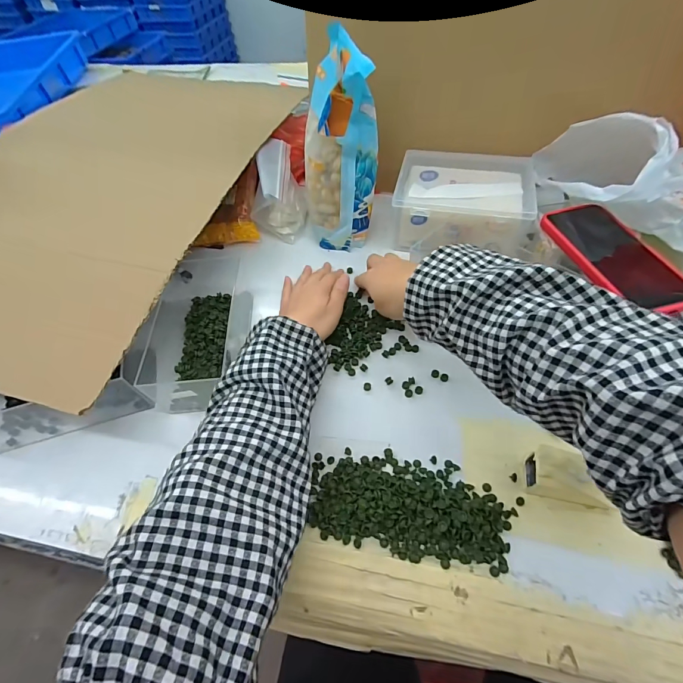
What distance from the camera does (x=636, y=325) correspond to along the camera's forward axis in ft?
0.735

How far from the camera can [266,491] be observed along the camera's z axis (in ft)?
0.869

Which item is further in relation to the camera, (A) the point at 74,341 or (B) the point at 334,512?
(A) the point at 74,341

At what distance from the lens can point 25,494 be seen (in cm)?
36.9

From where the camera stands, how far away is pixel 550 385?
0.230 meters

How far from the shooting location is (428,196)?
18.60 inches

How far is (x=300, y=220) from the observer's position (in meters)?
0.577

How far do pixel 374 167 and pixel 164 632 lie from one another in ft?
1.623

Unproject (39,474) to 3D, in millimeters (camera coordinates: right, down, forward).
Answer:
(-347, 153, 409)

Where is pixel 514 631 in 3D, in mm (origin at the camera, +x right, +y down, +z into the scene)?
(135, 227, 279)

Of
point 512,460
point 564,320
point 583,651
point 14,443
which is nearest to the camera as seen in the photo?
point 564,320

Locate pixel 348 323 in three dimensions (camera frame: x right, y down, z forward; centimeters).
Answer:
(0.9, -2.3, 45.3)

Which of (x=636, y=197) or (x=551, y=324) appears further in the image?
(x=636, y=197)

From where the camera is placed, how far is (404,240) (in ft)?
1.721

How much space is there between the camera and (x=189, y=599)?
0.199 meters

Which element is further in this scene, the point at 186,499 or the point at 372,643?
the point at 372,643

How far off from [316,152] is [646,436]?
432mm

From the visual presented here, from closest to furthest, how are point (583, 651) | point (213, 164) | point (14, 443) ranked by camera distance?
point (583, 651) → point (14, 443) → point (213, 164)

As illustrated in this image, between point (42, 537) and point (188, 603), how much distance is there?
0.251 m

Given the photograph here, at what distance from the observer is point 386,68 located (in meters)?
0.546

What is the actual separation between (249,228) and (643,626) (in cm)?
61.5

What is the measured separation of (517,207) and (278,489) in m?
0.433

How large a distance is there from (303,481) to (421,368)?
0.645ft
